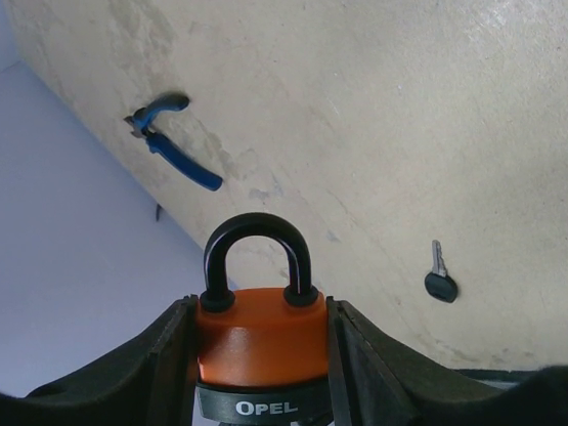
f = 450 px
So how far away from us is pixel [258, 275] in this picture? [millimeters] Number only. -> 629
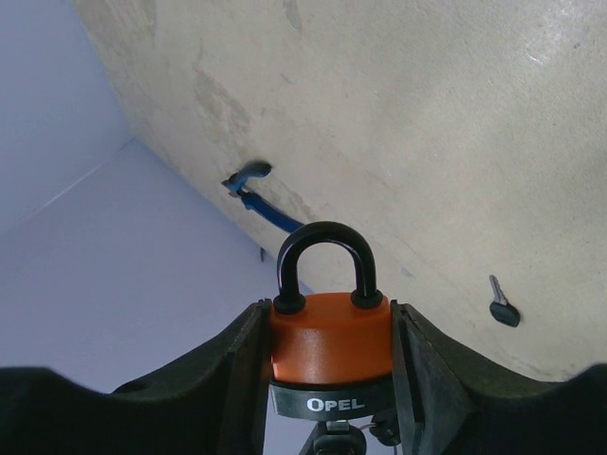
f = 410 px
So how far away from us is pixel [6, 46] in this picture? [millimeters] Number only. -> 524
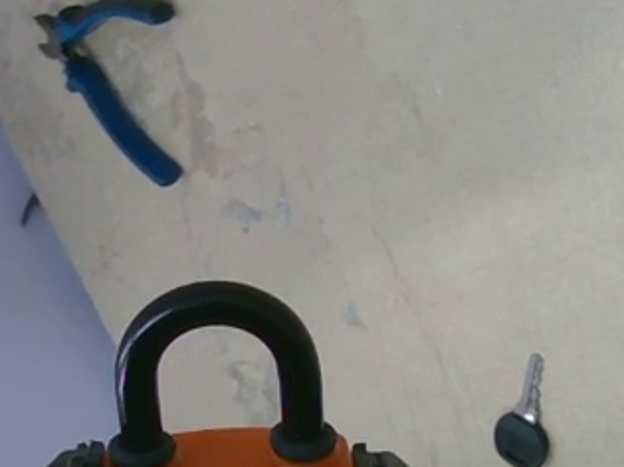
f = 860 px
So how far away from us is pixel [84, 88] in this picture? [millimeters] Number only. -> 554
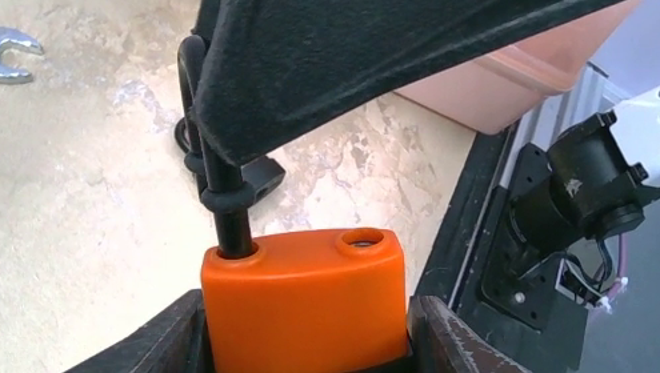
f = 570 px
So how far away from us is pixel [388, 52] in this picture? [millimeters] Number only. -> 90
